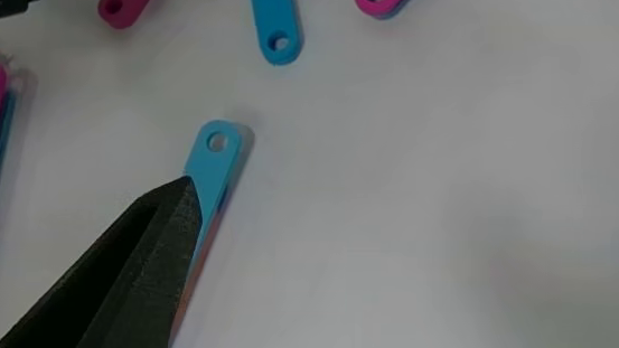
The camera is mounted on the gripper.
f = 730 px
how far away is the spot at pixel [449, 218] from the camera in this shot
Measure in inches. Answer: about 12 in
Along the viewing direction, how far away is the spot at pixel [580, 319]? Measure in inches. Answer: about 11 in
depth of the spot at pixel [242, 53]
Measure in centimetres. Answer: about 35 cm
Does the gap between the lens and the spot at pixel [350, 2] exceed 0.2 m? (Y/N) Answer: Y
